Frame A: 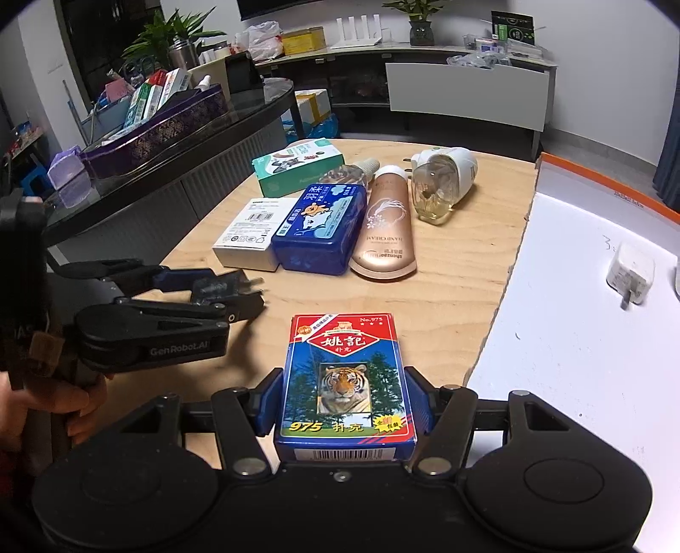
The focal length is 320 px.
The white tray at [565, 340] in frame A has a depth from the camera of 7 in.
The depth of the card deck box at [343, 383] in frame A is 5 in.
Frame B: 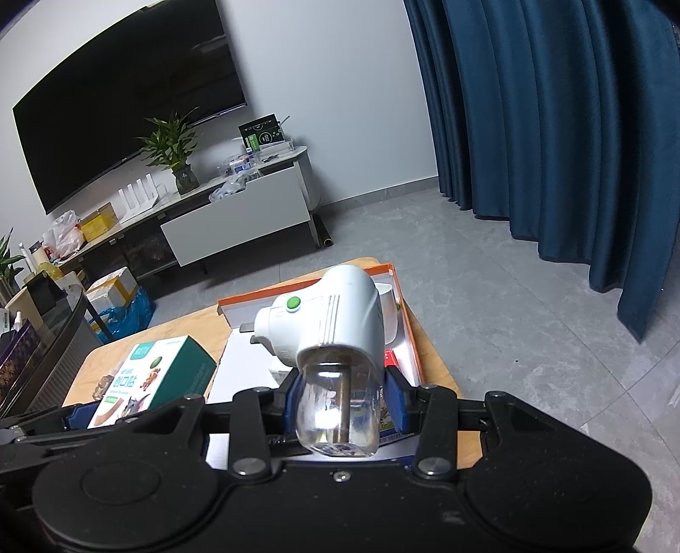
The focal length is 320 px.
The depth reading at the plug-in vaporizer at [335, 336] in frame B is 5 in.
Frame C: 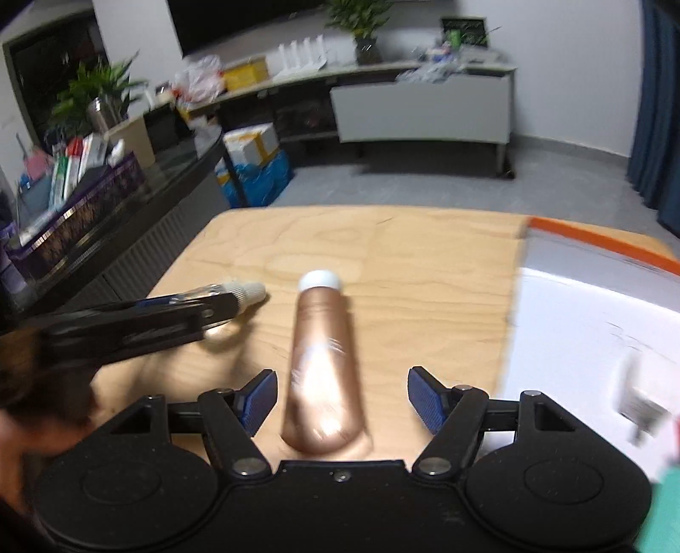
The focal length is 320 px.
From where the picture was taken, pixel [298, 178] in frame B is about 45 in away.
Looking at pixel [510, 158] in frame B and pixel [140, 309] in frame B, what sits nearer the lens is pixel [510, 158] in frame B.
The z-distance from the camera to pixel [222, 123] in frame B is 52 in.
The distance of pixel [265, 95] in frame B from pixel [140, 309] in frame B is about 46 in.
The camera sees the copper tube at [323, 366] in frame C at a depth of 7 in.
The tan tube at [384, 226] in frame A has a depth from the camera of 10 in.
